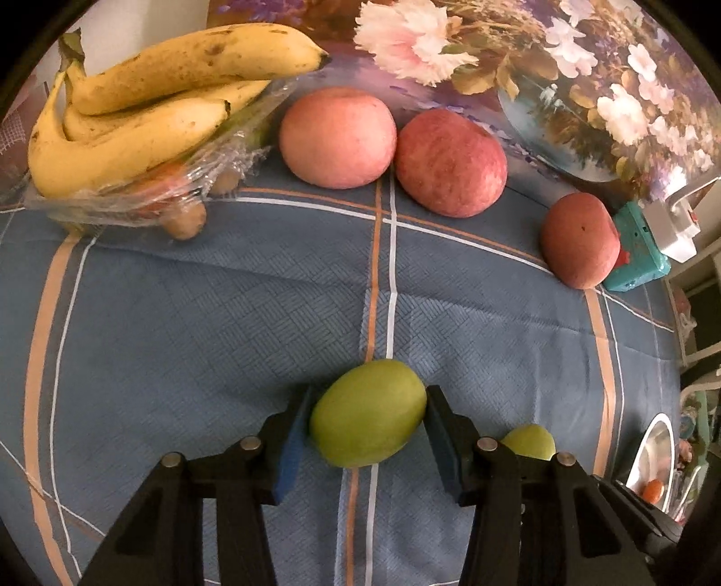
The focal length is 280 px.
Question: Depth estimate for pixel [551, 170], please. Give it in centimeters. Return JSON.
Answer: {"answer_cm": 19.2}

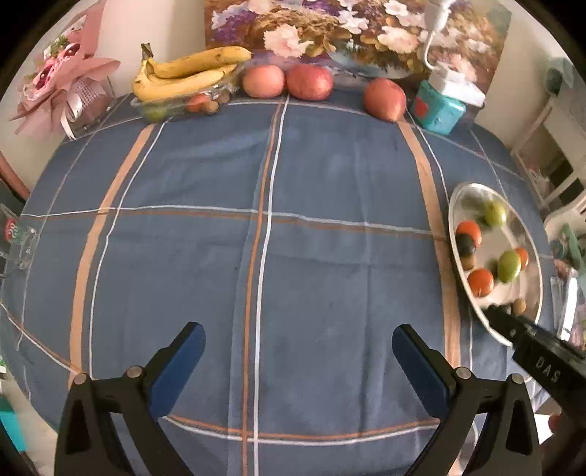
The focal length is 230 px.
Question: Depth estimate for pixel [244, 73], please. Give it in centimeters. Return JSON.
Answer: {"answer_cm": 28.4}

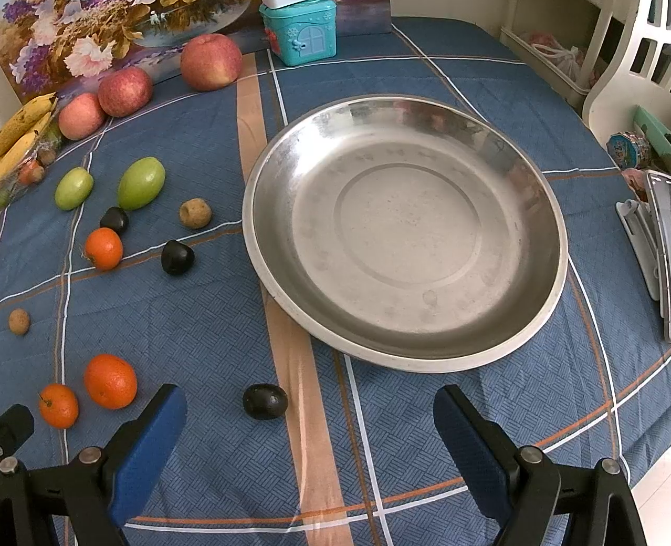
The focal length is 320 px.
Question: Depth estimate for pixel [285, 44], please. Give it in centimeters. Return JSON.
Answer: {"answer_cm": 31.9}

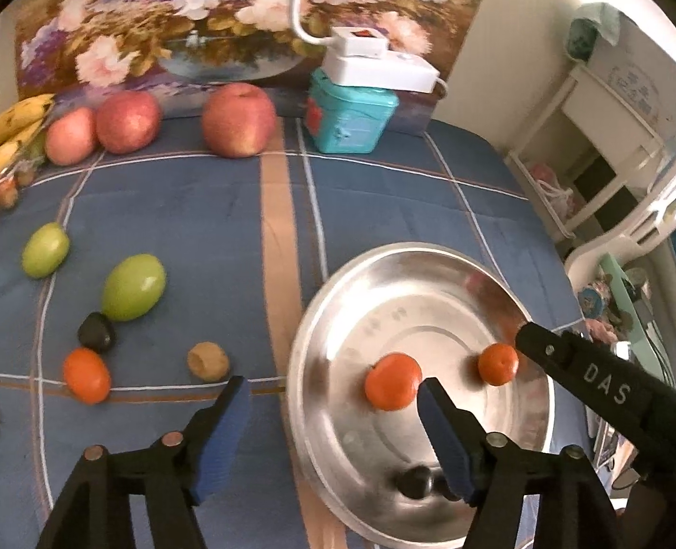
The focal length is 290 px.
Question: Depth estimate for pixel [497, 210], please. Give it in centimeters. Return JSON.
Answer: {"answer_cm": 36.5}

